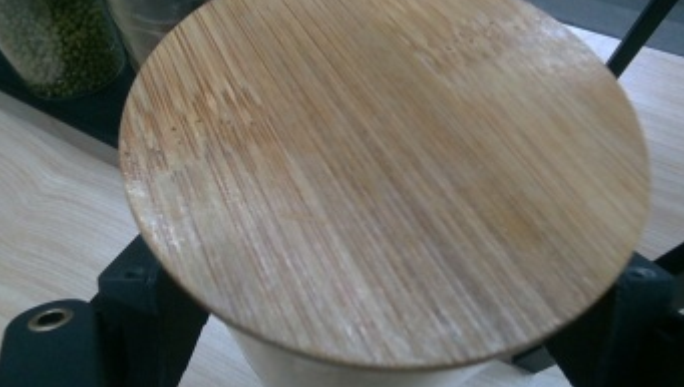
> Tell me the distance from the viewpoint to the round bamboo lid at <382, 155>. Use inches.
2.5 in
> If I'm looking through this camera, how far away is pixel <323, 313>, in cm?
5.2 cm
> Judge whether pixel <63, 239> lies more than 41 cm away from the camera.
no
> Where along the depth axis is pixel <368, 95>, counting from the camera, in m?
0.070 m
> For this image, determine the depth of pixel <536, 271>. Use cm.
5.5 cm
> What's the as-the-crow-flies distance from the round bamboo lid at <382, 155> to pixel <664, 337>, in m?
0.052 m
